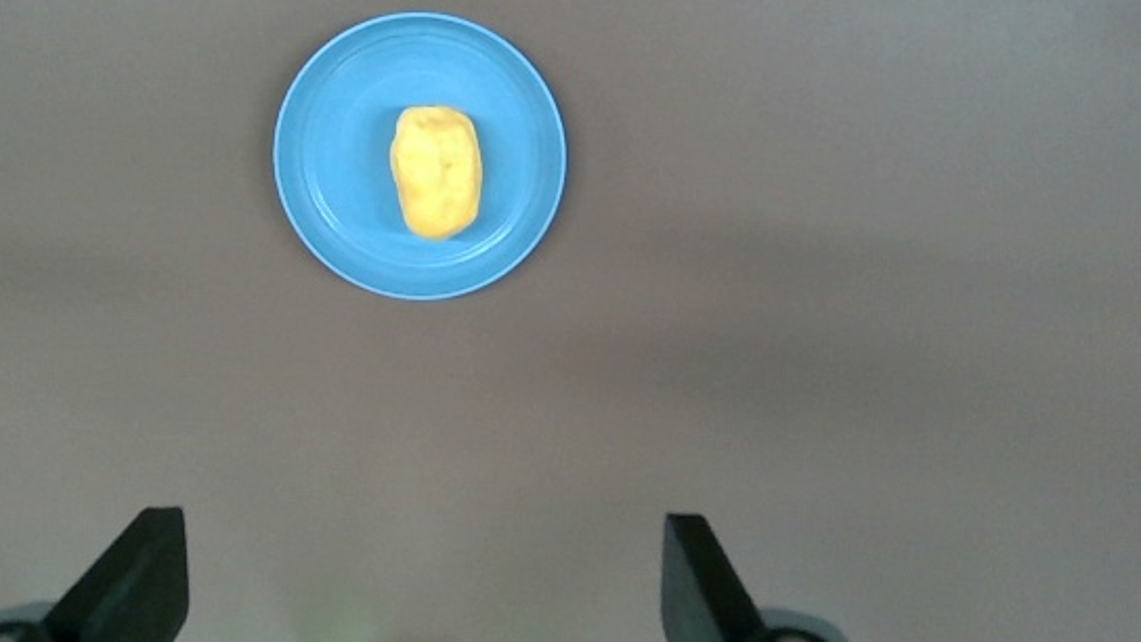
<question>How wide do my fingers need to spread to hold the potato near (437, 170)? Give it in m.</question>
<answer>0.058</answer>
<question>Give your best guess for how wide the plate near (324, 162) is. Give it in m.</question>
<answer>0.202</answer>
<question>I'm curious how long the potato near (437, 170) is. Give it in m.</question>
<answer>0.090</answer>
<question>The plate near (324, 162) and the potato near (437, 170): distance? Give it in m.</question>
<answer>0.091</answer>
